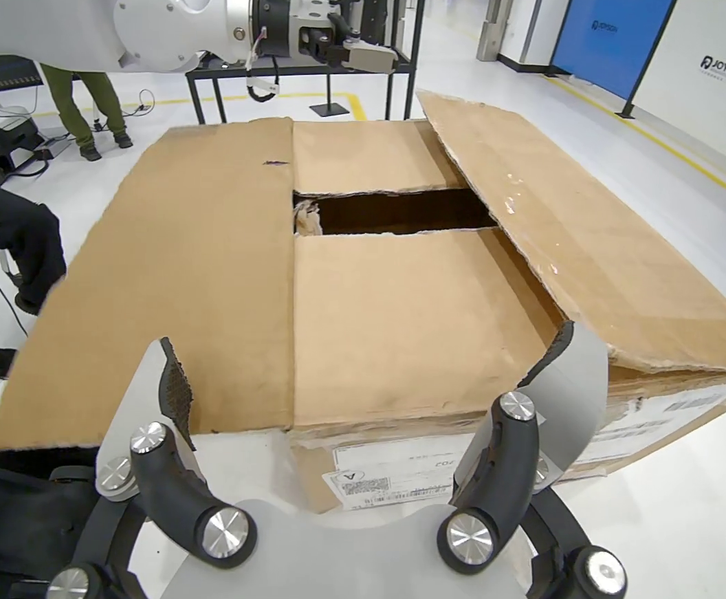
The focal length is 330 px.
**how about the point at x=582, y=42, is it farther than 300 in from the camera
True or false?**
False.

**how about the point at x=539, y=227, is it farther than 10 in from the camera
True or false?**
False.

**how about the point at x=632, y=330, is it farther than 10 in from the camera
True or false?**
False.

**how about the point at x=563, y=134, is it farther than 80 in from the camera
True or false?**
True.

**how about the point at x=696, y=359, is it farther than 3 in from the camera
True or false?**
True.

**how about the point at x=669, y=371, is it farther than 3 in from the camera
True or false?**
True.

